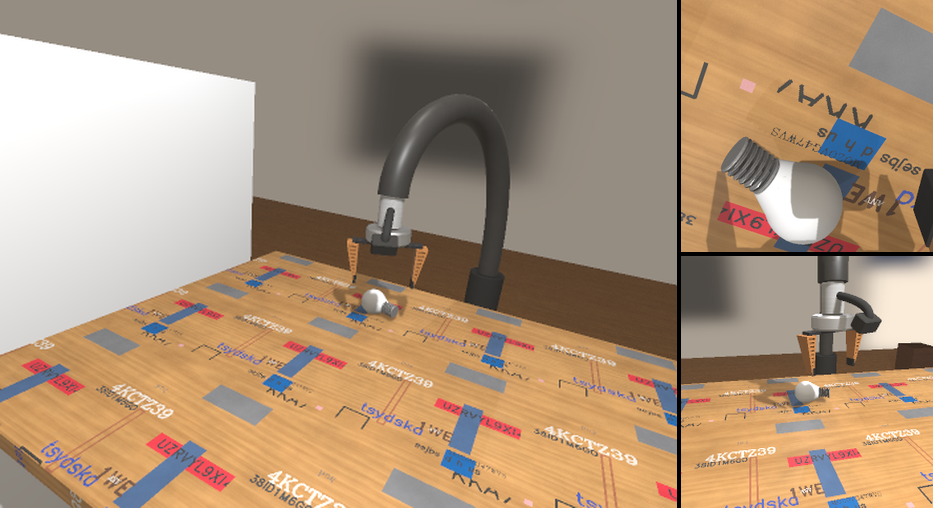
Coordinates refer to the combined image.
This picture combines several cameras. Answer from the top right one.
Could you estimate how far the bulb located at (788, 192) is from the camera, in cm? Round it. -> 20 cm.
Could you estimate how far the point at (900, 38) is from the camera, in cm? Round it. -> 19 cm.
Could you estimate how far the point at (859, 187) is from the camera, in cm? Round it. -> 25 cm.
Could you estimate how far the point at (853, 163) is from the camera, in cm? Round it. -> 24 cm.
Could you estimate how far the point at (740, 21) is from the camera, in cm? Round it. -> 18 cm.
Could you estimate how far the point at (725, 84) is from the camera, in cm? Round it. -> 21 cm.
